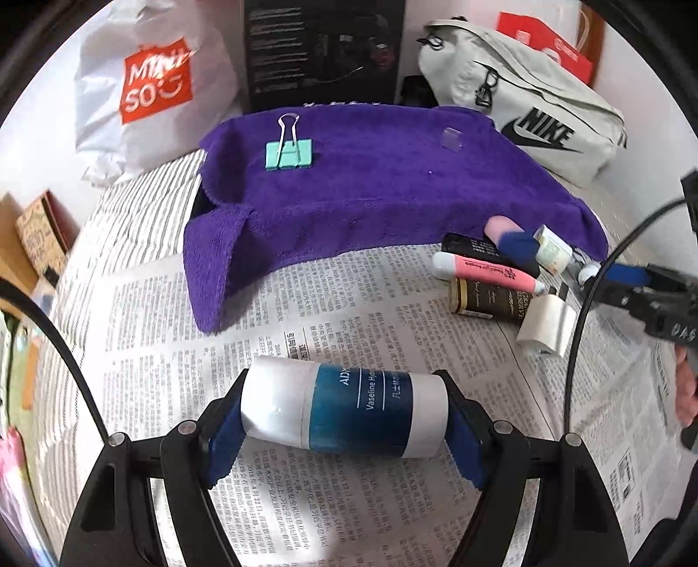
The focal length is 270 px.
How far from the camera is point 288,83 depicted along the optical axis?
0.844 feet

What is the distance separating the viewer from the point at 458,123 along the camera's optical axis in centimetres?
27.2

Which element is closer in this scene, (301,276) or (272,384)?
(272,384)

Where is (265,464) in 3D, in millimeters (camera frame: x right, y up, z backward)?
(-35, -71, -99)

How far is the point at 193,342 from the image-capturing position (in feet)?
0.427

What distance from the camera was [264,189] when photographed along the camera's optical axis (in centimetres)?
19.8

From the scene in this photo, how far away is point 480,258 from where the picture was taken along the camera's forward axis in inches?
6.23

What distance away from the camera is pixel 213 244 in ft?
0.405

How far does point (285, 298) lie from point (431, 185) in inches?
6.39

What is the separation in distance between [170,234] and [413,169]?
223 millimetres

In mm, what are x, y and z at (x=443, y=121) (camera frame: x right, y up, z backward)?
(128, 236, -272)

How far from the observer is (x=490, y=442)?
6.6 centimetres

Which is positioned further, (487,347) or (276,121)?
(276,121)

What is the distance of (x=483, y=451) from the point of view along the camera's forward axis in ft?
0.207

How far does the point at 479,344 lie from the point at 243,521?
0.496ft

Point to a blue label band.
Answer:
(345, 406)

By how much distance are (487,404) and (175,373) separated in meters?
0.164

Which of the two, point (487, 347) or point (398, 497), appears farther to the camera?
point (487, 347)
